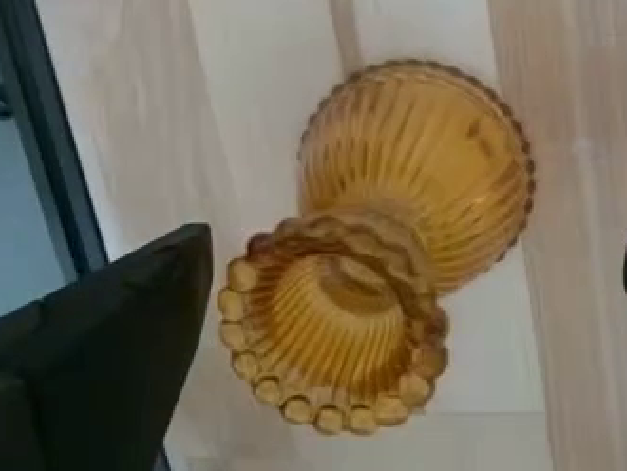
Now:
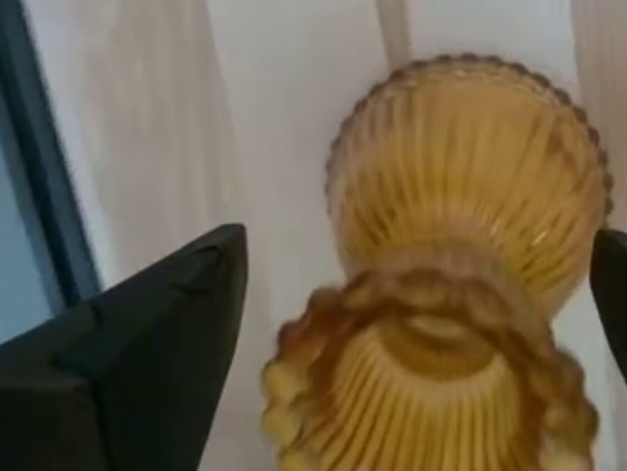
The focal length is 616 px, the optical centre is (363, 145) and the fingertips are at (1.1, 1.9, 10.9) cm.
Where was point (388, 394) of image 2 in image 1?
[315, 314]
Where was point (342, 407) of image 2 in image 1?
[281, 323]
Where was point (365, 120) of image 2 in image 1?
[324, 117]
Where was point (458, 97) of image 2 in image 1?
[397, 96]
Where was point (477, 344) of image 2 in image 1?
[389, 285]
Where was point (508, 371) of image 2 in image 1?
[401, 314]
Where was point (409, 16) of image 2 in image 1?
[359, 28]
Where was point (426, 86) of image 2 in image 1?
[372, 87]
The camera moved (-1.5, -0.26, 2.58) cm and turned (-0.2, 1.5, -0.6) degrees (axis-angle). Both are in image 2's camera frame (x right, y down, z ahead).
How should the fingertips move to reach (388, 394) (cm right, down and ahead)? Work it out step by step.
Same point in image 1: (315, 314)
Lens distortion: small
Without the rotation = (315, 314) rotated by (0.2, -1.5, 0.6) degrees = (297, 311)
Shift in x = 297 − 388 = -91 px
Pixels from centre = 297 − 363 = -66 px
Depth = (focal length × move right − pixels from centre × move ahead) / shift = (616 × (-1.5) − (-66) × 2.58) / (-91) = (-924 − (-170.28)) / (-91) = -753.72 / (-91) = 8.3 cm
Right of the camera = (x − centre x) × depth / focal length = (388 − 363) × 8.3 / 616 = 0.3 cm
Down from the camera = (y − centre y) × depth / focal length = (394 − 145) × 8.3 / 616 = 3.4 cm
Offset = (right, down, depth) − fingertips = (0.3, 3.4, 8.3) − (1.1, 1.9, 10.9) = (-0.8, 1.5, -2.6) cm
Would the fingertips close on that exact spot? maybe
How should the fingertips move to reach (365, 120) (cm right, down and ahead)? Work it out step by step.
Same point in image 1: (324, 117)
Lens distortion: small
Without the rotation = (324, 117) rotated by (0.2, -1.5, 0.6) degrees = (308, 114)
Shift in x = 308 − 365 = -57 px
Pixels from centre = 308 − 363 = -55 px
Depth = (focal length × move right − pixels from centre × move ahead) / shift = (616 × (-1.5) − (-55) × 2.58) / (-57) = (-924 − (-141.9)) / (-57) = -782.1 / (-57) = 13.7 cm
Right of the camera = (x − centre x) × depth / focal length = (365 − 363) × 13.7 / 616 = 0.0 cm
Down from the camera = (y − centre y) × depth / focal length = (120 − 145) × 13.7 / 616 = -0.6 cm
Offset = (right, down, depth) − fingertips = (0.0, -0.6, 13.7) − (1.1, 1.9, 10.9) = (-1.1, -2.5, 2.8) cm
Would the fingertips close on that exact spot? no
